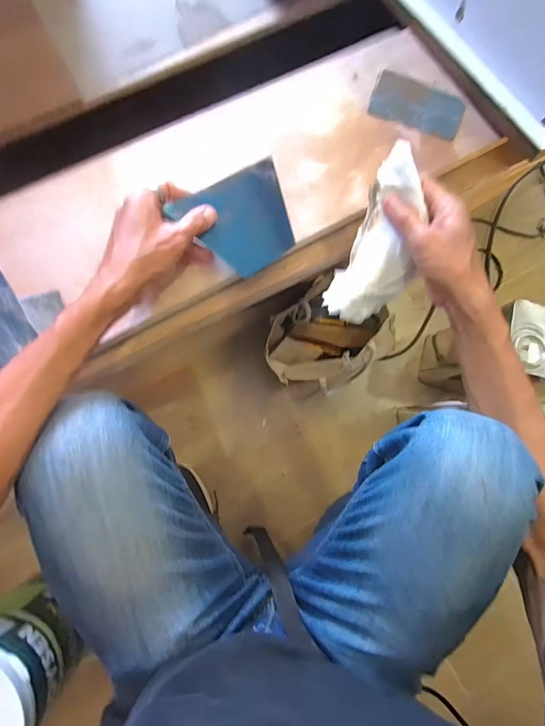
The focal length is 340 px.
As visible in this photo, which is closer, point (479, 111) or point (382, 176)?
point (382, 176)

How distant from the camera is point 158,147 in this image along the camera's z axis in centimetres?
42.0

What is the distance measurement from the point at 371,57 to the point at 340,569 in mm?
638

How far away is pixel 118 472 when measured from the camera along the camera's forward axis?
0.281 m

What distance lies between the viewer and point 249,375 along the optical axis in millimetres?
680

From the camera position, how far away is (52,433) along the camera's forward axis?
0.877ft

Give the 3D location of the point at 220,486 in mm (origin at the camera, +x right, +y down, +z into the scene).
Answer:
(-97, 230, 642)

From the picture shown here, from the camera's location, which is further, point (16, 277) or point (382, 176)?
point (16, 277)

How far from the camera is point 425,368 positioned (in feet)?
2.335

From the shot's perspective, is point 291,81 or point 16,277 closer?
point 16,277

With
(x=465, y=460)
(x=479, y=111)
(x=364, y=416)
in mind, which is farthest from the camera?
(x=364, y=416)

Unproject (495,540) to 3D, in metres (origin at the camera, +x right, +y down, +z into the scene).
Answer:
(0.164, 0.131, 0.254)

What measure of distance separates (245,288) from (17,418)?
255 mm

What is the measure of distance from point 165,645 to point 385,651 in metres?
0.203

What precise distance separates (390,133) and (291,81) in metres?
0.147

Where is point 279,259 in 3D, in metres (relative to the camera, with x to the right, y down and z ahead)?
(0.008, -0.121, 0.403)

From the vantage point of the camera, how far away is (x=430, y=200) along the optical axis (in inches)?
13.40

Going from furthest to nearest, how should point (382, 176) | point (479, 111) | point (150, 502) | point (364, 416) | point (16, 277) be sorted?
point (364, 416) > point (479, 111) > point (16, 277) > point (382, 176) > point (150, 502)

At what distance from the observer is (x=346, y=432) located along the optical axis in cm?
69.2

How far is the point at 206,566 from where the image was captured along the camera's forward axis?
37.1 cm

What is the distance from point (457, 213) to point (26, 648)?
0.704m

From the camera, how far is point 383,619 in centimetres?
31.3

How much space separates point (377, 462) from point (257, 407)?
36.0cm
